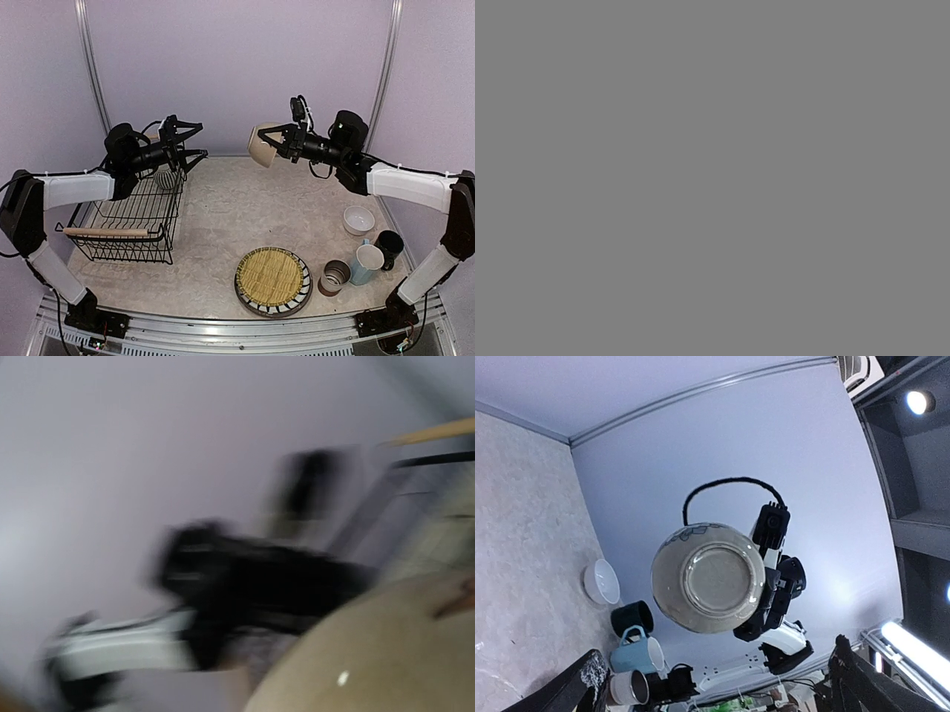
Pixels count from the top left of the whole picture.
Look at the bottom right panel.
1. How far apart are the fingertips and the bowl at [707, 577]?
4.7 inches.
